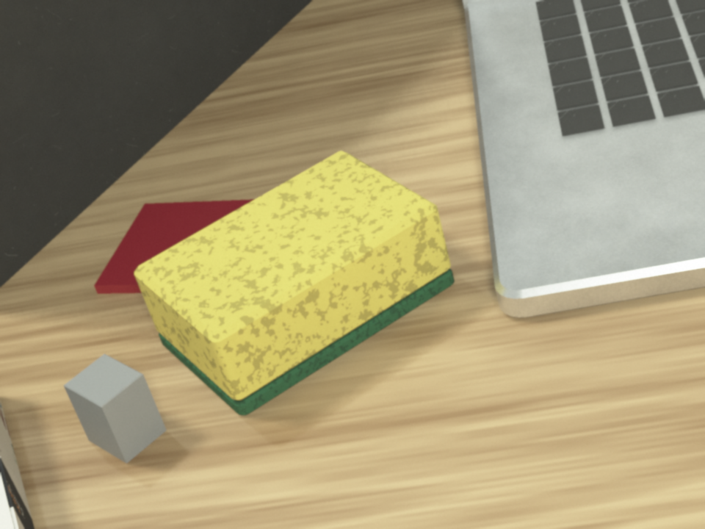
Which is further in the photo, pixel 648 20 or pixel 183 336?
pixel 648 20

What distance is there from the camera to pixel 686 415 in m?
0.430

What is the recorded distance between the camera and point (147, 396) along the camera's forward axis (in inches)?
18.44

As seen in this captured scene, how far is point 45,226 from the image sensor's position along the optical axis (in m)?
0.587

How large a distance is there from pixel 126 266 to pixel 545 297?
0.170 m

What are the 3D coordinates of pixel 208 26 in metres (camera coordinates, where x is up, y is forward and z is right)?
(0.107, 0.652, -0.065)

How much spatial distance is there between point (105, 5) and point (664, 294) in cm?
26.4

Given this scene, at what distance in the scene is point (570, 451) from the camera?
1.408 feet

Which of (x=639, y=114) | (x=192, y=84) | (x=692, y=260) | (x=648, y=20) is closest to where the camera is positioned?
(x=692, y=260)

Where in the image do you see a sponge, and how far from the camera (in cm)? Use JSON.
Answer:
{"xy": [295, 279], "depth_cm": 47.0}

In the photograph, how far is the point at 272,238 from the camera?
0.492 metres

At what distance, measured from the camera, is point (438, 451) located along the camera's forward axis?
0.442 m

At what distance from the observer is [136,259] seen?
0.558m

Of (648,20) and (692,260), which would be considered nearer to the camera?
(692,260)

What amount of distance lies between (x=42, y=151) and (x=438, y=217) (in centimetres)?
18.0

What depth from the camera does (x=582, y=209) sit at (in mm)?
504

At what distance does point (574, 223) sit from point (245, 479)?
0.473ft

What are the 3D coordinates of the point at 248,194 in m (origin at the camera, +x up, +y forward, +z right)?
(0.028, 0.585, -0.042)
